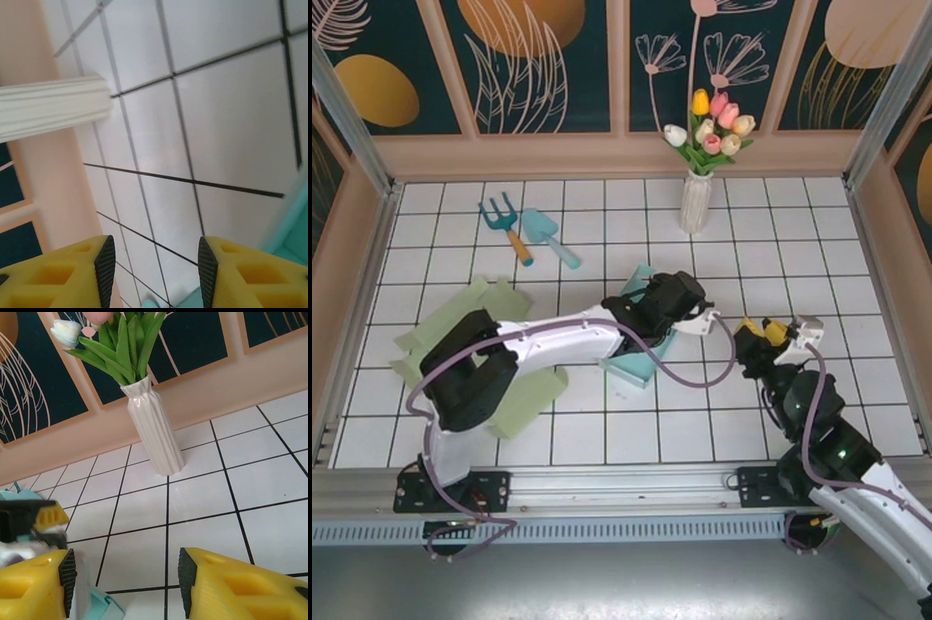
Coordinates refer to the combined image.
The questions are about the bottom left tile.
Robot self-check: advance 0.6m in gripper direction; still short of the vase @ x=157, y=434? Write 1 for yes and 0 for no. 0
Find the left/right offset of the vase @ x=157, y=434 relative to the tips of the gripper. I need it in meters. right 0.06
